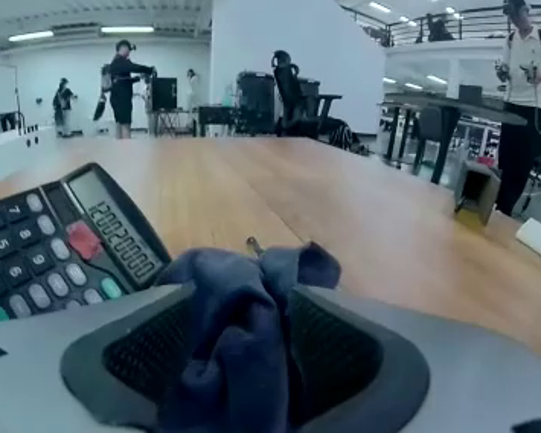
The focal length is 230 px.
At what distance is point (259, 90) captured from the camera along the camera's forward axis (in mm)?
2886

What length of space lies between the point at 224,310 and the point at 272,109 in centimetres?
335.6

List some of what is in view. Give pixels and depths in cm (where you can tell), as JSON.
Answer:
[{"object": "calculator", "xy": [44, 241]}, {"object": "cloth", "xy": [233, 380], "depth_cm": 9.9}, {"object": "person", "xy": [528, 113]}]

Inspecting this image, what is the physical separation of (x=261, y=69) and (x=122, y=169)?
127.01 inches

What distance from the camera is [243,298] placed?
0.118 meters

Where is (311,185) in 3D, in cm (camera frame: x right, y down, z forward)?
(8.1, -6.0, 44.8)

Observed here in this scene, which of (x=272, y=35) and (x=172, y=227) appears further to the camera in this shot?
(x=272, y=35)

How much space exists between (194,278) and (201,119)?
1.699 m

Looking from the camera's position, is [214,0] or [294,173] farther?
[214,0]

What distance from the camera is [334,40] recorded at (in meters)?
3.379

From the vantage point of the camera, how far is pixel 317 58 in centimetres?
332.9

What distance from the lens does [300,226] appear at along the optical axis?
0.304 metres

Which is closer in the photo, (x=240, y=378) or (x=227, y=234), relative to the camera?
(x=240, y=378)

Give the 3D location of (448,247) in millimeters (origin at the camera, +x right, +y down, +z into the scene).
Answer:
(238, 49, 277)

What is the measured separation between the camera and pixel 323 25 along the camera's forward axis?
10.368 feet

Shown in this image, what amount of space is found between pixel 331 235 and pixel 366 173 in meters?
0.347

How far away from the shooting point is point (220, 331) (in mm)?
116

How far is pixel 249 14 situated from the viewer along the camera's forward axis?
247.2 centimetres
